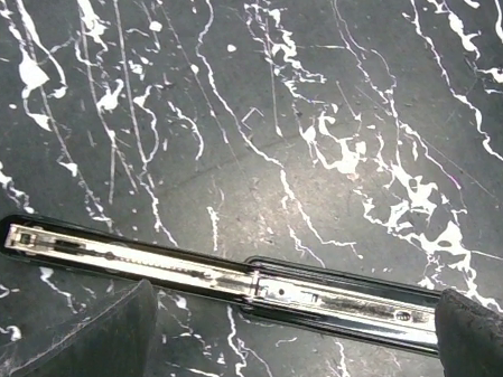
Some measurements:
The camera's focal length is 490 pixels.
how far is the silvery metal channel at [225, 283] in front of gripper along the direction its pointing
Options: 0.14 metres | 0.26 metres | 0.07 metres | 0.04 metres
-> 0.07 metres
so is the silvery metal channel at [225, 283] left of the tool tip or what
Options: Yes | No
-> Yes
